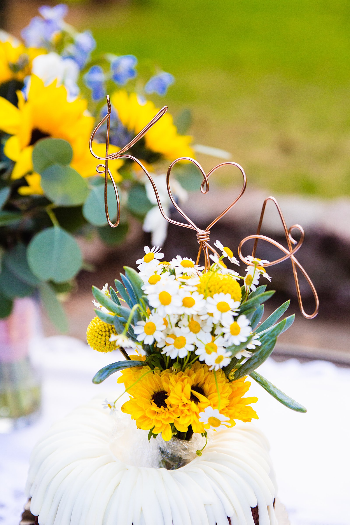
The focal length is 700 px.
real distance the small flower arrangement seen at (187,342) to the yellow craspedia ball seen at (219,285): 5 cm.
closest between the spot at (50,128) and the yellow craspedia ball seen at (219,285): The yellow craspedia ball seen at (219,285).
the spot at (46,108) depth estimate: 69 cm.
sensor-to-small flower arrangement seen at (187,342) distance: 52 cm.
